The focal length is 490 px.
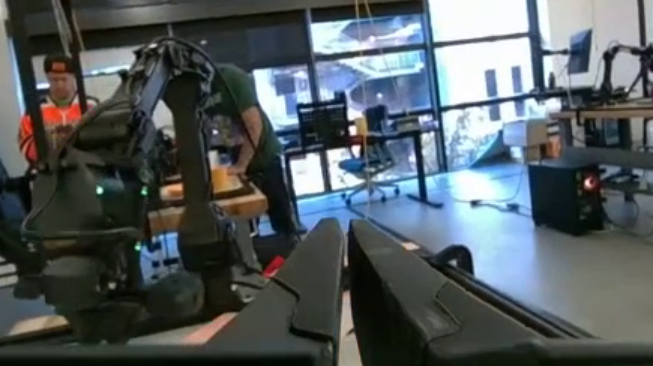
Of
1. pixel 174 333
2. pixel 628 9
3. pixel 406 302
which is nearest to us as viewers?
pixel 406 302

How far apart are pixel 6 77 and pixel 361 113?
3.186 meters

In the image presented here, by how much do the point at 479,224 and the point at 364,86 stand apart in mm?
1953

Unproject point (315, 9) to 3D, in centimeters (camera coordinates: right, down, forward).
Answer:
(-11.1, -179.3, 498.7)

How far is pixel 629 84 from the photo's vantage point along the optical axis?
366.0 centimetres

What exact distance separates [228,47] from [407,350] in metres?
5.104

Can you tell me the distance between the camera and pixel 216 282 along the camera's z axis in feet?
2.520

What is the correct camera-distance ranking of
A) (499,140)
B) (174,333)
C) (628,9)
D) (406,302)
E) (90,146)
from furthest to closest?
(499,140) → (628,9) → (174,333) → (90,146) → (406,302)

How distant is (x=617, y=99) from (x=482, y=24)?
6.593 feet

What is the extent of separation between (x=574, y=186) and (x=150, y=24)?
398.1cm

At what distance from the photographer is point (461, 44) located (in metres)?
5.235

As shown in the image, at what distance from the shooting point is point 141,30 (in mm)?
4672

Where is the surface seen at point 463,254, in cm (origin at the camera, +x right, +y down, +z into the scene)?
(23.0, 12.0, 84.3)

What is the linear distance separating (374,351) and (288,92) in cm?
504.3

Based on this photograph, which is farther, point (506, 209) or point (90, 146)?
point (506, 209)

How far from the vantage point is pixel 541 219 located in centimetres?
371.8

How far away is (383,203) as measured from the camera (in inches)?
199.14

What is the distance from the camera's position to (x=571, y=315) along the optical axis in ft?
7.791

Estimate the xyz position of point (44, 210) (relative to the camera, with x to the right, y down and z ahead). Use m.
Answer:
(-0.250, 0.025, 0.422)

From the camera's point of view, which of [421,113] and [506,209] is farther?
[421,113]

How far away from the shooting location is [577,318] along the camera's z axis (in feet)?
7.669

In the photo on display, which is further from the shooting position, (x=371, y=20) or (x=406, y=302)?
(x=371, y=20)

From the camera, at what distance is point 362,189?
5.076 meters
